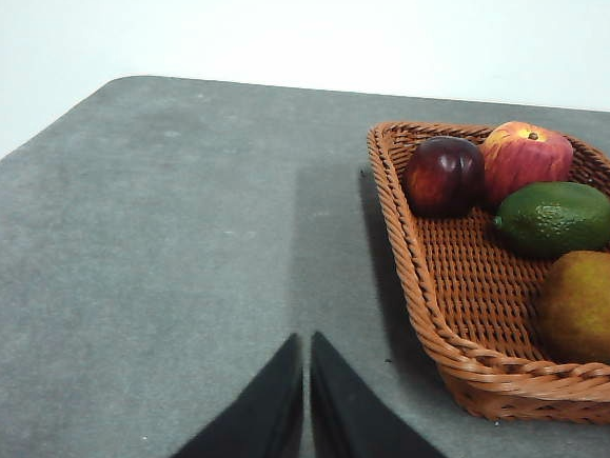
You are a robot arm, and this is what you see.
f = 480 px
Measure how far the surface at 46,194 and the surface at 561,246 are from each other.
The distance of the surface at 46,194 from the surface at 561,246 is about 39.8 cm.

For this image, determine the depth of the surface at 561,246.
Along the camera's viewing axis, the surface at 561,246 is 32.8 cm out.

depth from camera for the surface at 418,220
The z-distance from the camera to the surface at 418,220 is 38.7 cm.

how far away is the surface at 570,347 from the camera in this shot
The surface at 570,347 lies at roughly 24.9 cm from the camera.

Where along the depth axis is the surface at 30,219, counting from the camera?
The camera's distance to the surface at 30,219 comes out to 36.8 cm.

